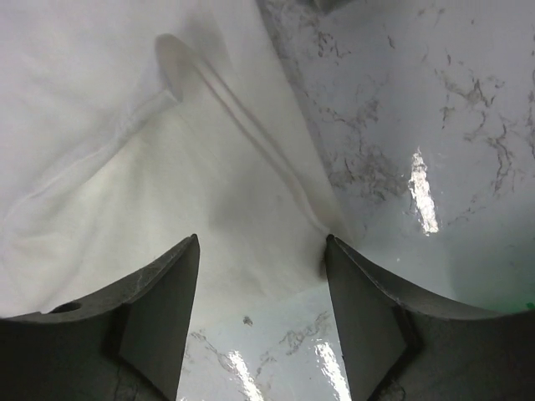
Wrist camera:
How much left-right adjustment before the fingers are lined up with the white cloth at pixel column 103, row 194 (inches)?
3.4 in left

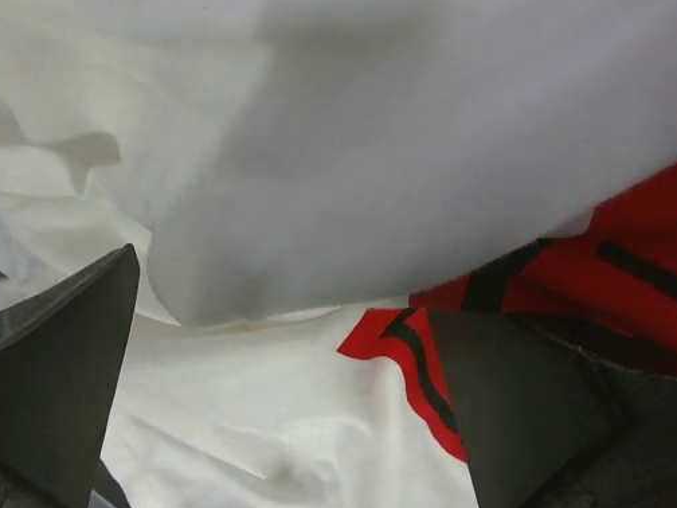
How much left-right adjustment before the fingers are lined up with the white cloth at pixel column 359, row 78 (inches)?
0.8 in right

